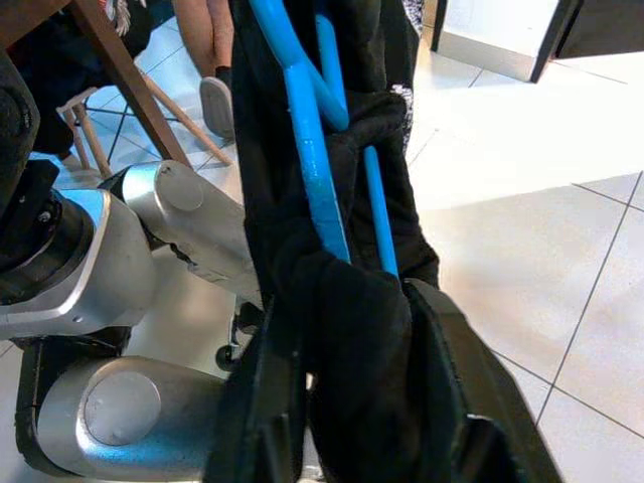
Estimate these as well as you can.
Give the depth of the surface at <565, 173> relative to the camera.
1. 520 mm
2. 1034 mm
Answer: 2
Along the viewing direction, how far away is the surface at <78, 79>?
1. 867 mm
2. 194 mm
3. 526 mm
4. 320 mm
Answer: 1
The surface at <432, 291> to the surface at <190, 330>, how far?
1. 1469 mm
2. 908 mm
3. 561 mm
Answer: 2
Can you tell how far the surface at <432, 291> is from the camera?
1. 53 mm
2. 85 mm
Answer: 2
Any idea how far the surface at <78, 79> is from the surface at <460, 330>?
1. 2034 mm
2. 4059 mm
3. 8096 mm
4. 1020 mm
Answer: 4
